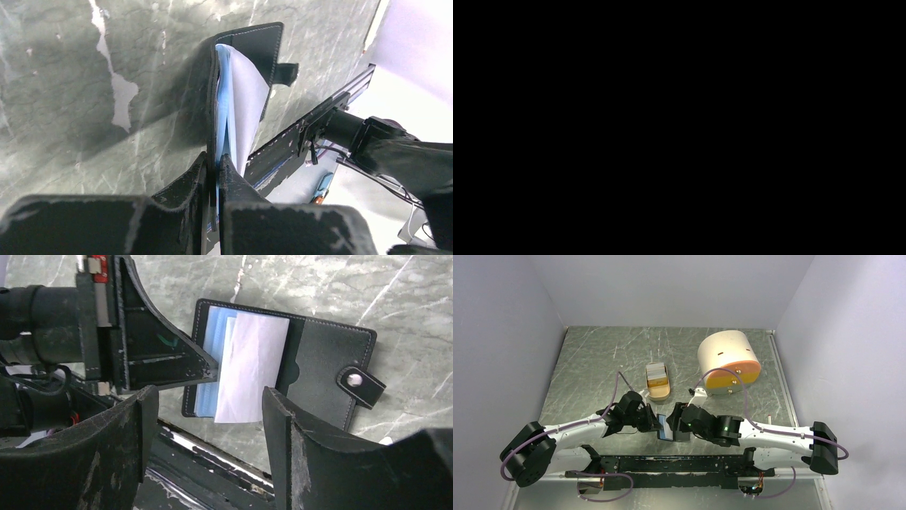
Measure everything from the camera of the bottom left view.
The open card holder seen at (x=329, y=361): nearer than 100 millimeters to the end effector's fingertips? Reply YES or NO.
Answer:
NO
